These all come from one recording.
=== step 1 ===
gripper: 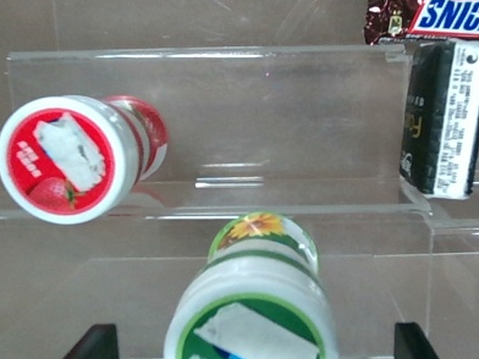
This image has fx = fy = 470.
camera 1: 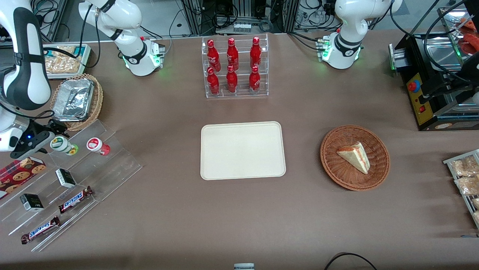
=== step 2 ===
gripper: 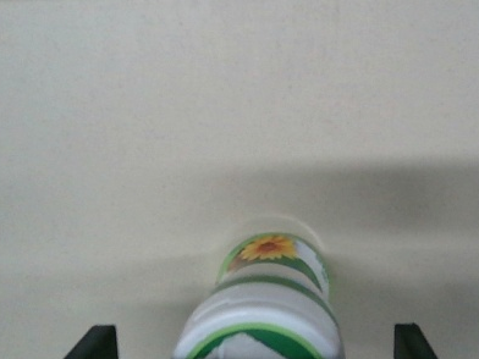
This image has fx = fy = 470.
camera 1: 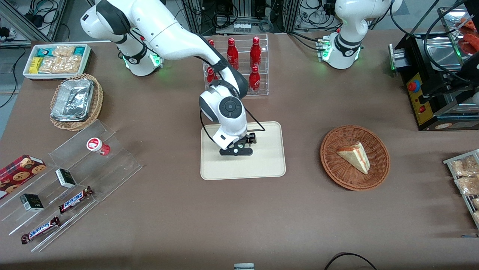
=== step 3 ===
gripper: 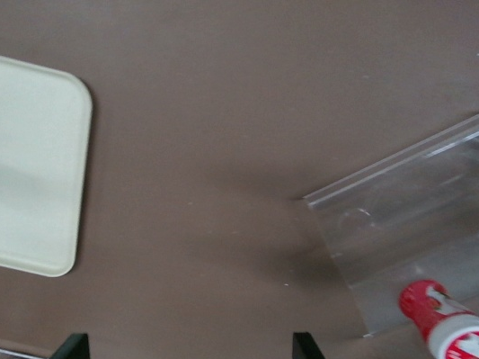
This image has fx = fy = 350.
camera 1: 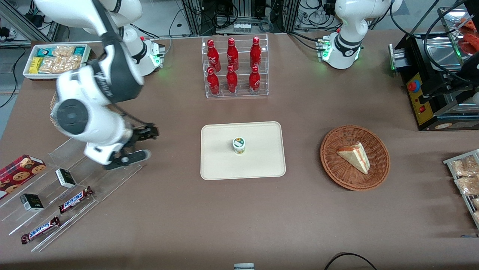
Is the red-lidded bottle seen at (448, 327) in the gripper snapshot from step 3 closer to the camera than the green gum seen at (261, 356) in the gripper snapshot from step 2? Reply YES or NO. NO.
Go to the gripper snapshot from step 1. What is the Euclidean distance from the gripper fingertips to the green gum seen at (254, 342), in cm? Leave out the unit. 1.4
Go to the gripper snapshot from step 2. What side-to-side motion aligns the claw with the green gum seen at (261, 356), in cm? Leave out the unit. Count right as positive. 0.3
